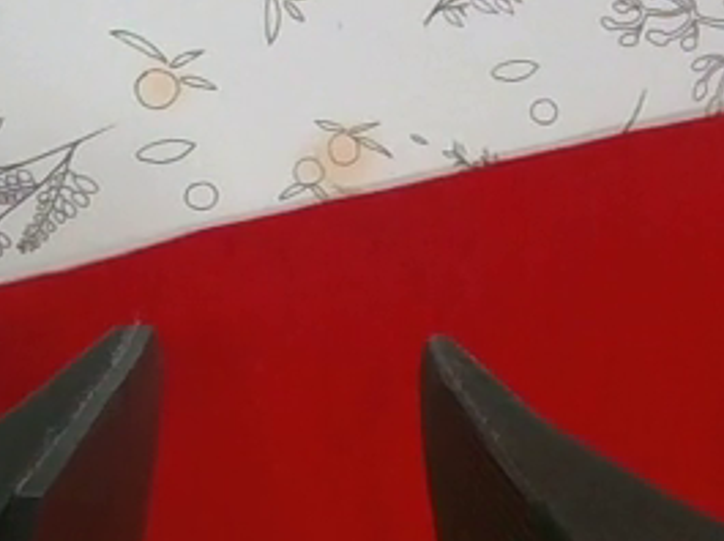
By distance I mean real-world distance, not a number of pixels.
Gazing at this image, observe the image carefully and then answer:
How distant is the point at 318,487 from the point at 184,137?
75 mm

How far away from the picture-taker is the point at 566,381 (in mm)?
239

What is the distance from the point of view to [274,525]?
0.709 feet

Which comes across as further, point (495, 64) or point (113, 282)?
point (495, 64)

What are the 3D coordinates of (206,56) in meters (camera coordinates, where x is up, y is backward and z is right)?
(0.043, -0.211, -0.031)

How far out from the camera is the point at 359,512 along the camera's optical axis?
0.222 m

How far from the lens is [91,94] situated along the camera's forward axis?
0.203 metres

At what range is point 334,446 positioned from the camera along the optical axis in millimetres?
220

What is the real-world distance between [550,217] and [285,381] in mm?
69

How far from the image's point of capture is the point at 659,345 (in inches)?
9.74

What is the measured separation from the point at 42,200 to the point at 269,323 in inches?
1.99

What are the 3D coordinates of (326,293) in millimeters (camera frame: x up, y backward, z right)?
(-5, -220, -7)

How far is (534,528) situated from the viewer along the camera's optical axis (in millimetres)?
83

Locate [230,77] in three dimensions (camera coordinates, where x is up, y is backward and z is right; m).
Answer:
(0.039, -0.212, -0.026)

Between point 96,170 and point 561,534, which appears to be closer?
point 561,534

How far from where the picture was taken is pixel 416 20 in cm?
22.7

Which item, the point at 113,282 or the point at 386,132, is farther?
the point at 386,132

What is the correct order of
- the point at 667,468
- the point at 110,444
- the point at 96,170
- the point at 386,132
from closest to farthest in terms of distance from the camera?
the point at 110,444 < the point at 96,170 < the point at 386,132 < the point at 667,468

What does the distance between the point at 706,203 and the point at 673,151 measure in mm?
15

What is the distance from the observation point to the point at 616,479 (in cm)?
9.6

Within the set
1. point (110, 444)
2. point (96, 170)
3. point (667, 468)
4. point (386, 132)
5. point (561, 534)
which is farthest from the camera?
point (667, 468)

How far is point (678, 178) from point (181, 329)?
119 mm

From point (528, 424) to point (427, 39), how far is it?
0.136 meters
